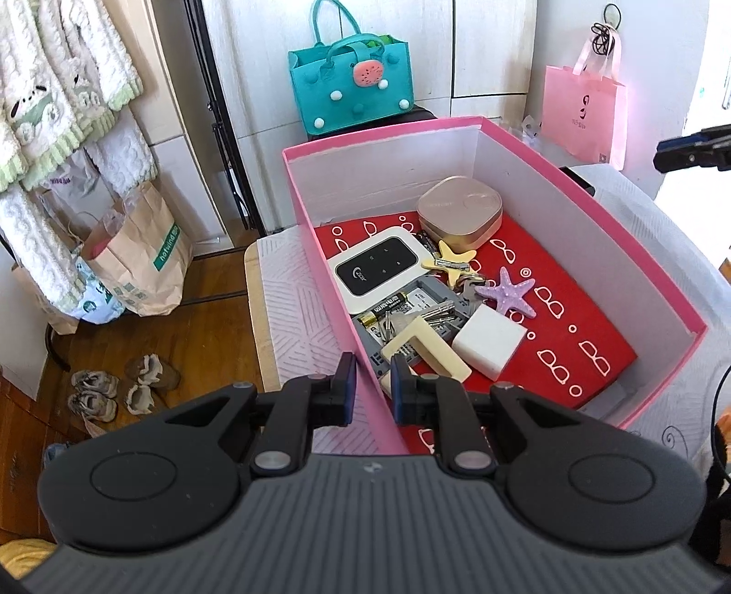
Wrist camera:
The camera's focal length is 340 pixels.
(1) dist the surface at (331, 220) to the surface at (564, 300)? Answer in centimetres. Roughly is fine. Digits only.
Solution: 23
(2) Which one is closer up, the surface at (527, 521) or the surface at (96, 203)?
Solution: surface at (527, 521)
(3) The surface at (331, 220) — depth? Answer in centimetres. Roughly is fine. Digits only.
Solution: 34
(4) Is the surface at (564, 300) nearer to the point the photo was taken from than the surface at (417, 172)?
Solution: Yes.
